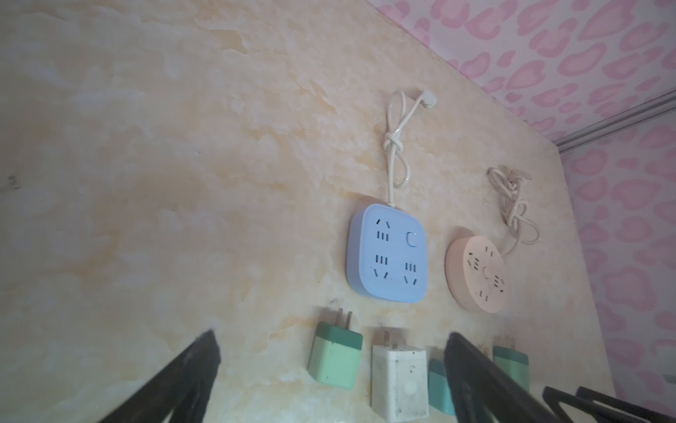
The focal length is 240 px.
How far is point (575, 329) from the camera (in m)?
0.47
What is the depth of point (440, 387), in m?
0.27
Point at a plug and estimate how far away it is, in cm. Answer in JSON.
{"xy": [336, 347], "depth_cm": 21.5}
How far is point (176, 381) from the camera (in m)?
0.07
